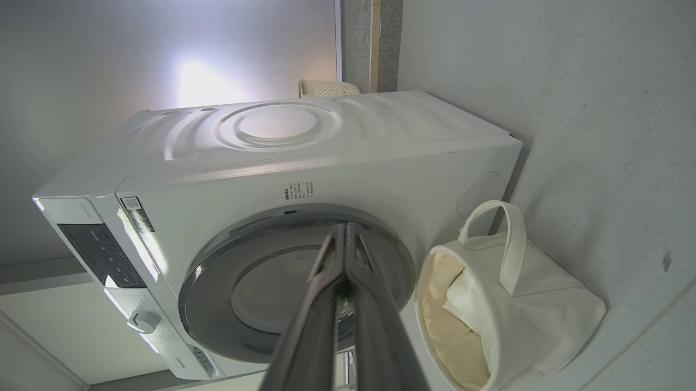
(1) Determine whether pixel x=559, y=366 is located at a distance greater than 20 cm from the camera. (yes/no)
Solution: yes
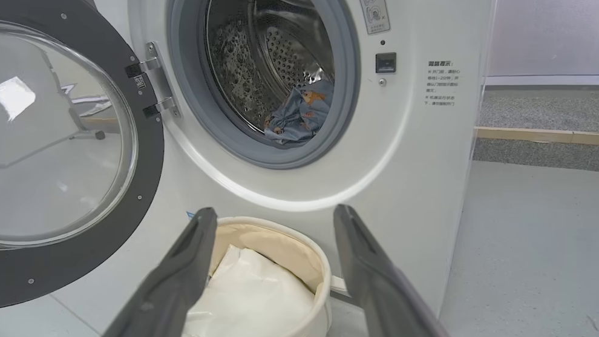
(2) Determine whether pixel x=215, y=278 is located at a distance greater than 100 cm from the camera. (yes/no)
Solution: no
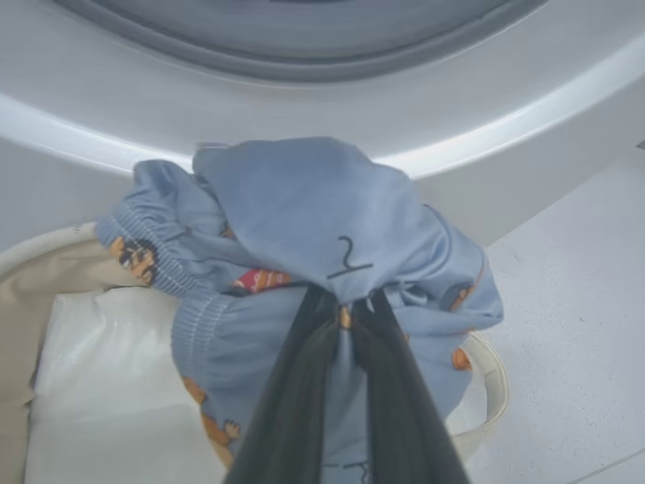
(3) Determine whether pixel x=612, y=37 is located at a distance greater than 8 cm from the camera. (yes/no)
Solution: yes
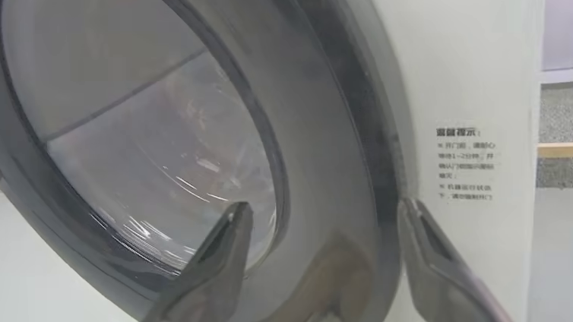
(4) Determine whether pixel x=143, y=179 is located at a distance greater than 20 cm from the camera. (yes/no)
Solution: yes
